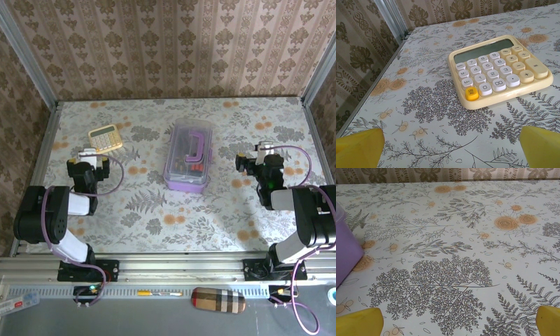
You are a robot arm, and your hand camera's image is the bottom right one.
Please state the horizontal and vertical adjustment that aligns the gripper's axis with the kit seen at <341, 246>. In cm, please. A rough figure will do.
Left: 14 centimetres; up: 0 centimetres.
Give the along-axis distance from the fingertip plane to the kit seen at <341, 246>. In cm, please. A rough figure will do.
11 centimetres.
